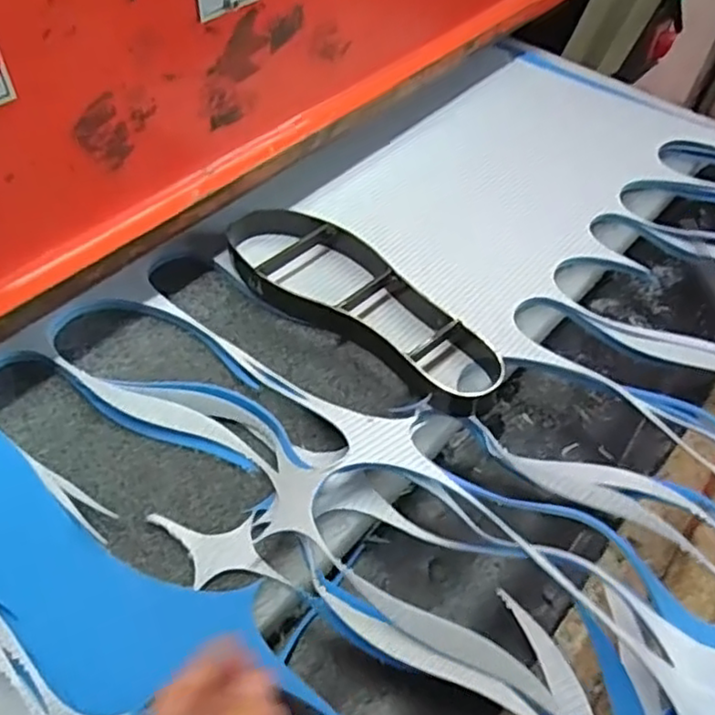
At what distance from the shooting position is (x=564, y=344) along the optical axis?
2.106 feet

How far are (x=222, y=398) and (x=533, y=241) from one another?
38.9cm

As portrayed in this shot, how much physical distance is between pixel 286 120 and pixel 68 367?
11.33 inches

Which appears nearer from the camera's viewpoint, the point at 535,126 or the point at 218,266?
the point at 218,266

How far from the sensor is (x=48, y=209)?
468 mm

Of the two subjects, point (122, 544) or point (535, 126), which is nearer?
point (122, 544)

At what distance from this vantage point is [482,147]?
2.843 ft

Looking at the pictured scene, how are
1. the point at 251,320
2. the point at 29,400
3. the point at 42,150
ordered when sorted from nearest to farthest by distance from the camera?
the point at 42,150
the point at 29,400
the point at 251,320

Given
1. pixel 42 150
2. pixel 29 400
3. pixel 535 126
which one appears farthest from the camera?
pixel 535 126

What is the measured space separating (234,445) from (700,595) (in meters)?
0.342

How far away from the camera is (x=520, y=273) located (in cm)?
66.1

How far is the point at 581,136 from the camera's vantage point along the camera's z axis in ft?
2.673

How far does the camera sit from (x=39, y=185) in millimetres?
454

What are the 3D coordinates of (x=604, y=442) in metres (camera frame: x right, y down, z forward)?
(0.209, 0.072, 0.561)

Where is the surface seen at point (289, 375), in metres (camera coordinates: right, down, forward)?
(-0.057, 0.015, 0.557)

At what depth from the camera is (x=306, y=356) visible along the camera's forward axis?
1.870 ft

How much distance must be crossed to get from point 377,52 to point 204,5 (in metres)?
0.224

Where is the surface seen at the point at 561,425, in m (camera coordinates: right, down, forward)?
(0.178, 0.059, 0.580)

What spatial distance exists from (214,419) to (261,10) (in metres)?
0.326

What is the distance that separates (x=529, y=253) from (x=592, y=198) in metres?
0.132

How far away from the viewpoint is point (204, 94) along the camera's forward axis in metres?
0.528

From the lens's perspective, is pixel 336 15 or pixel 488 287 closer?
pixel 336 15

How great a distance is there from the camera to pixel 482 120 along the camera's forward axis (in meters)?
0.873
